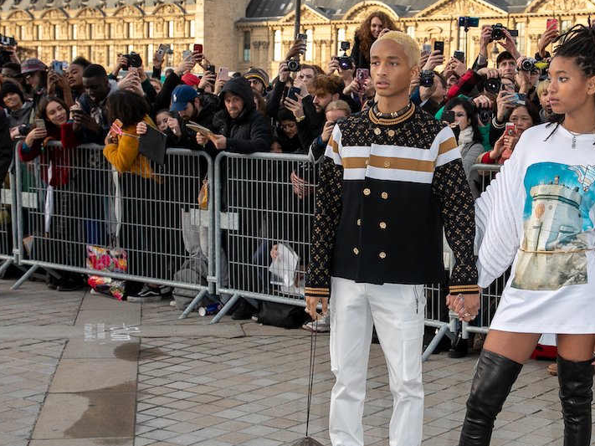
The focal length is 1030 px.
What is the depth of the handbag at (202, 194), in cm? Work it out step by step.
Edges: (204, 178), (204, 210)
Physical size ≈ 29.6 cm
Size in the image = 210 - 178 = 32 px
Depth = focal length × physical size / size in the image = 1030 × 29.6 / 32 = 952.8 cm
